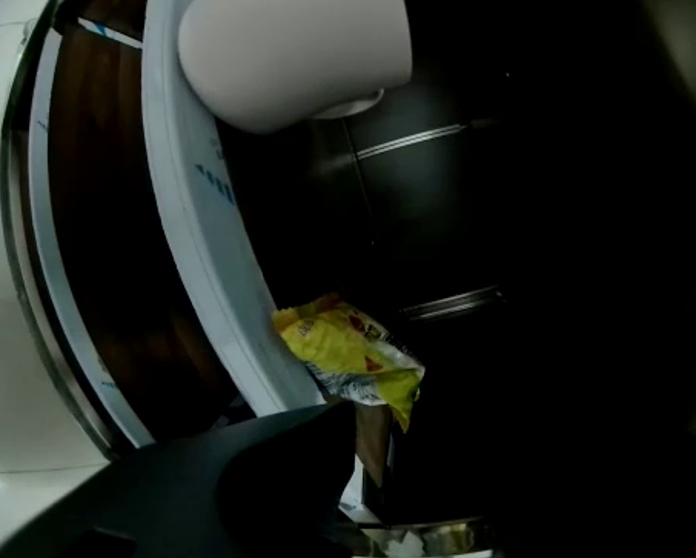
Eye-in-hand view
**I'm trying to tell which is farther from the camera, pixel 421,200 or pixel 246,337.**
pixel 421,200

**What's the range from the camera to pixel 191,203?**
approx. 88 millimetres

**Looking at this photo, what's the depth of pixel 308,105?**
approx. 104 millimetres

